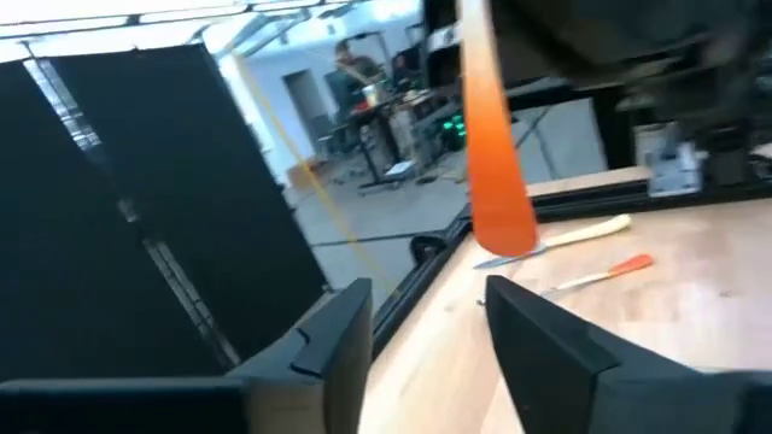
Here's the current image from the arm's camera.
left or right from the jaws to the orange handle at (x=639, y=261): right
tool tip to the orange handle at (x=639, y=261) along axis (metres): 0.296
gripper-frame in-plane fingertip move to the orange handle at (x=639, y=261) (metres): 0.269 to the right, 0.134 down
